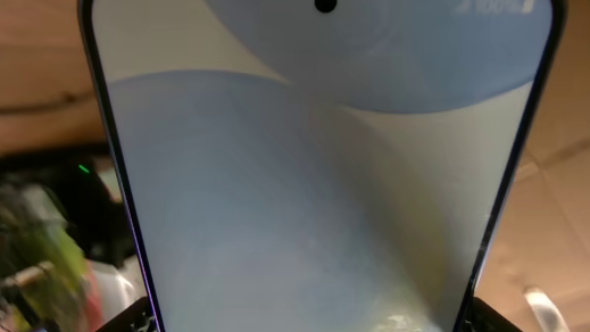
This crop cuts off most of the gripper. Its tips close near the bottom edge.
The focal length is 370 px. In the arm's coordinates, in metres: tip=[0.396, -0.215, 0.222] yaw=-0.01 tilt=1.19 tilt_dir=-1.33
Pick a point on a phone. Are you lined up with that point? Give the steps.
Phone: pixel (317, 106)
Going straight down, the gripper lands at: (294, 317)
Error right in the image: about 0.029 m
Error up in the image: about 0.033 m
Image right, in the arm's axes = (cos(yaw), sin(yaw)) = (cos(-0.01), sin(-0.01)) = (1.000, -0.010)
Image up, in the arm's axes = (-sin(yaw), cos(yaw)) = (0.010, 1.000)
Move = error right * image right + error up * image up = 0.029 * (1.000, -0.010) + 0.033 * (0.010, 1.000) = (0.029, 0.033) m
New position = tip + move = (0.396, -0.215) + (0.029, 0.033) = (0.425, -0.182) m
Length of the move = sqrt(0.029^2 + 0.033^2) = 0.044 m
Lined up (within 0.02 m)? 0.044 >= 0.02, so no
